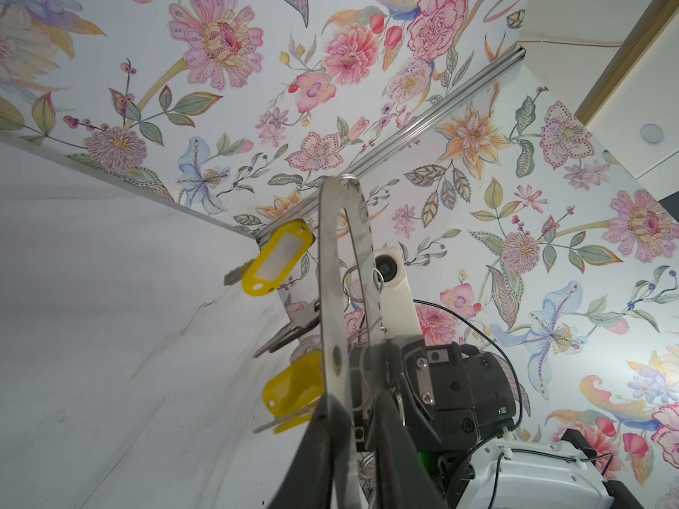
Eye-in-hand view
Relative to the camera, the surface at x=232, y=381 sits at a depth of 513 mm.
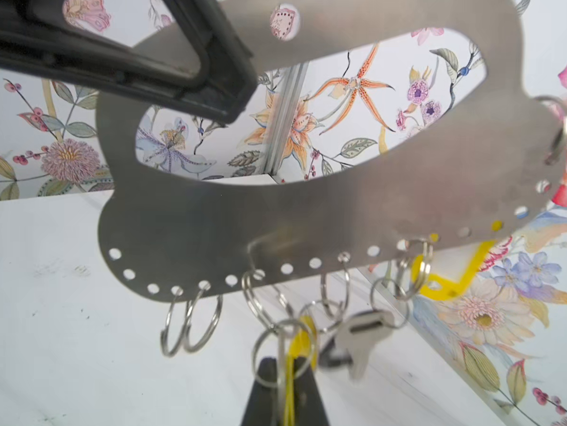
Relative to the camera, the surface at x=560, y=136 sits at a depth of 92 mm.
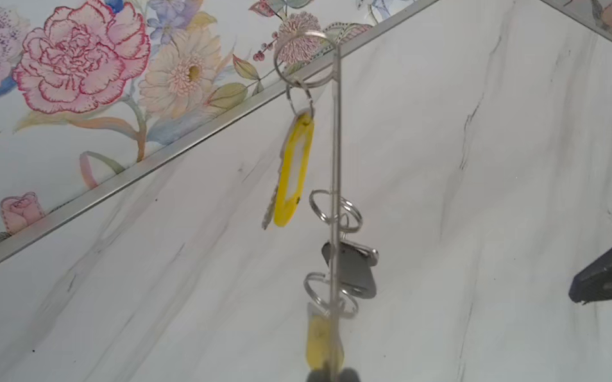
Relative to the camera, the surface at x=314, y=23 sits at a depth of 700 mm.
